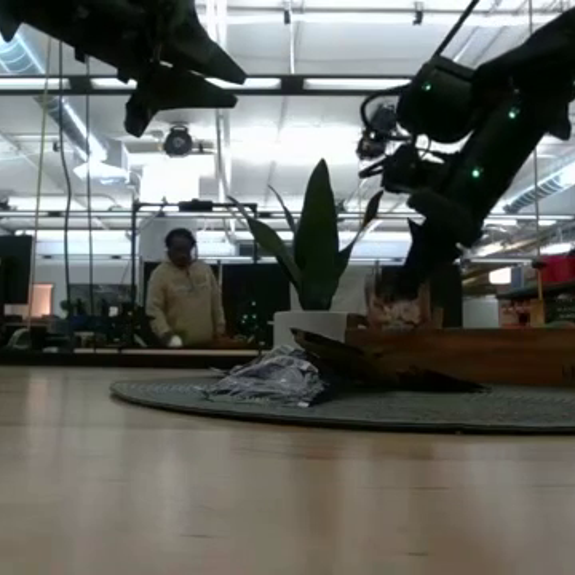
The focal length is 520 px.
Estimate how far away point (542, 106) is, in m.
0.47
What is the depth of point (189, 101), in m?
0.47
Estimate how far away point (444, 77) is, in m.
0.51
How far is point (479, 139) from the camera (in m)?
0.49
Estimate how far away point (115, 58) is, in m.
0.45
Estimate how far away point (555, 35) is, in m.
0.45
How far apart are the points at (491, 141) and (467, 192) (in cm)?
5.0
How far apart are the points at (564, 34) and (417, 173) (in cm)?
16.2
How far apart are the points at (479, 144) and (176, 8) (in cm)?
29.8
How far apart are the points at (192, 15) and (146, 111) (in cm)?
11.5
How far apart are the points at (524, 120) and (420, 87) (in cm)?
10.1
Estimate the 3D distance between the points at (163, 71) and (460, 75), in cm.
29.2
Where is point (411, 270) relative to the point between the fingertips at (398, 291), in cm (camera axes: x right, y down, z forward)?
0.8, -2.1, -1.6
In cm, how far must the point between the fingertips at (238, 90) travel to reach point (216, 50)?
4.0
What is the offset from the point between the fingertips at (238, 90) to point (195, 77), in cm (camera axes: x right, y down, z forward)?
-4.0, -1.8, 1.7
